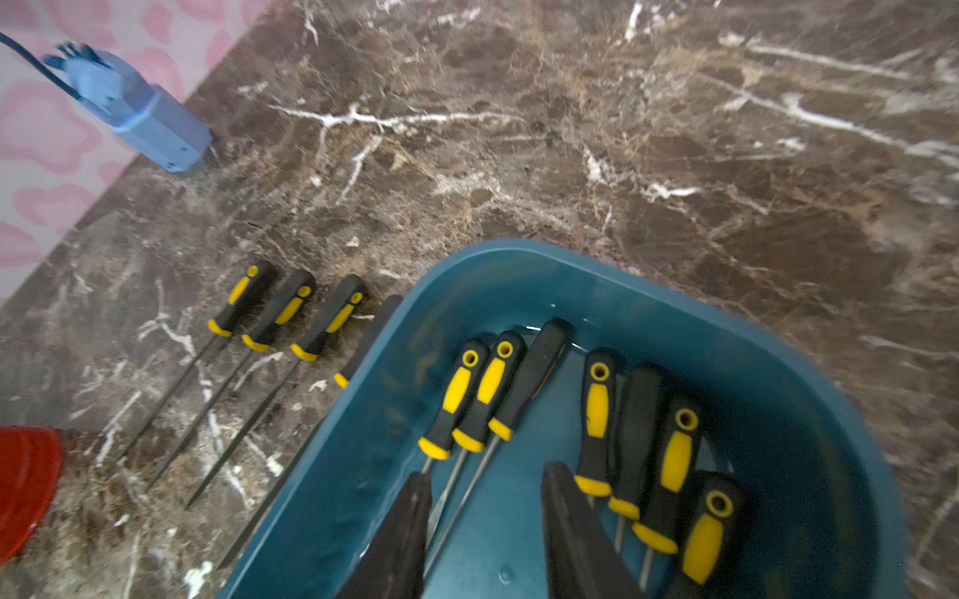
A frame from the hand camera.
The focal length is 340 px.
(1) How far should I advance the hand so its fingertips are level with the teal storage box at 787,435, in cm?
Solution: 2.1
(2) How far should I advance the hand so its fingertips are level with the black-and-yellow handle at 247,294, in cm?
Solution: 16.5
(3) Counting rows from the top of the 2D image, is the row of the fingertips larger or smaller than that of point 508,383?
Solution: larger
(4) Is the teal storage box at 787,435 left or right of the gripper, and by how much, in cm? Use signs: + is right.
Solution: 10.0
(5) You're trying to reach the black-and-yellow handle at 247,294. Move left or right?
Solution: left
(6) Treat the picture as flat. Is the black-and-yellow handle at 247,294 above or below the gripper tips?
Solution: above
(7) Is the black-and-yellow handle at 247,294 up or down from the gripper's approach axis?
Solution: down
